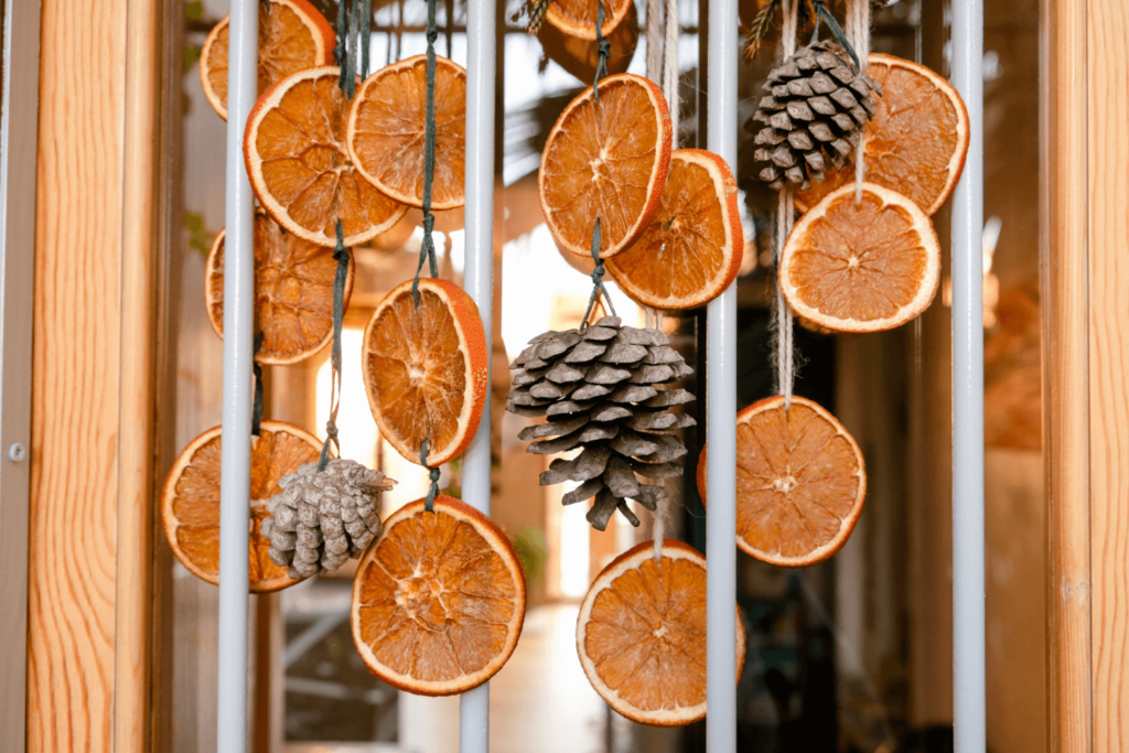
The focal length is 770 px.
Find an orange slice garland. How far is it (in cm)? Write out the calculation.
Pixel: (437, 599)
Opposite edges: (421, 694), (453, 499)
Span in the image = √((453 − 421)² + (694 − 499)²) = 198 px
Real span ≈ 7.9 cm
Distance = focal length × real span ÷ span in the image = 770 × 7.9 ÷ 198 = 30.7 cm
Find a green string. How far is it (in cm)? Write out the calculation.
Pixel: (335, 350)
Opposite edges: (320, 472), (340, 222)
Span in the image = √((340 − 320)² + (472 − 222)²) = 251 px
Real span ≈ 10.5 cm
Distance = focal length × real span ÷ span in the image = 770 × 10.5 ÷ 251 = 32.2 cm
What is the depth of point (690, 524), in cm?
35.9
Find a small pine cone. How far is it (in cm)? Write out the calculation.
Pixel: (603, 413)
Opposite edges: (573, 330), (637, 524)
Span in the image = √((637 − 573)² + (524 − 330)²) = 204 px
Real span ≈ 7.5 cm
Distance = focal length × real span ÷ span in the image = 770 × 7.5 ÷ 204 = 28.3 cm
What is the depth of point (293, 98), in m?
0.318
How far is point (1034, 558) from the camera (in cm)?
34.7
